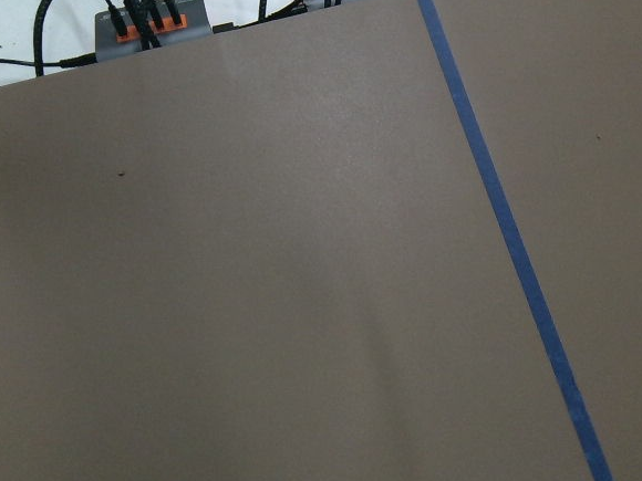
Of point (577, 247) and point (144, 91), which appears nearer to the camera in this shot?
point (577, 247)

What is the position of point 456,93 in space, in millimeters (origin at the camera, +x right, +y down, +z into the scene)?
(88, -95, 329)

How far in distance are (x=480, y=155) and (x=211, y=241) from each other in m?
0.174

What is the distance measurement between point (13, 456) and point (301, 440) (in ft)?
0.500

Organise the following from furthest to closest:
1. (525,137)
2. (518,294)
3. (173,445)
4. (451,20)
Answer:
(451,20) > (525,137) > (518,294) > (173,445)

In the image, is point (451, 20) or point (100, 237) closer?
point (100, 237)

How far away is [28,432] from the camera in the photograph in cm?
27.7

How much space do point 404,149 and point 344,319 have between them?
112 millimetres

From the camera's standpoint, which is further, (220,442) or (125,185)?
(125,185)

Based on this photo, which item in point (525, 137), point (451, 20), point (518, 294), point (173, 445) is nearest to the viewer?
point (173, 445)

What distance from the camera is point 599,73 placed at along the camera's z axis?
332mm

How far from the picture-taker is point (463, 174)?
315 mm

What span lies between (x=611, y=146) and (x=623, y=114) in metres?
0.025

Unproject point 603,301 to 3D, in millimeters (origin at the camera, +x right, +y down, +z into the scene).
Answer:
(164, 35, 295)

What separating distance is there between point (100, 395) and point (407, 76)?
26.6cm

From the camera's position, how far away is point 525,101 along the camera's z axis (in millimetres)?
327

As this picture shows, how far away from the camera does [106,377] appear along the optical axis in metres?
0.284

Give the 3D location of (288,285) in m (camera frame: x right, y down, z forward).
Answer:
(-0.019, 0.026, 0.297)

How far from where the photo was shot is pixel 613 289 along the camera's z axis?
0.297 m

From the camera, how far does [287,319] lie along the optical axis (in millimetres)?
292

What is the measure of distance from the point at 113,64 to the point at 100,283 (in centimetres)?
14.5

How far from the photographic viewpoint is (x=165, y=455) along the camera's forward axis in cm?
27.4

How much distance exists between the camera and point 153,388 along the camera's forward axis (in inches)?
11.13
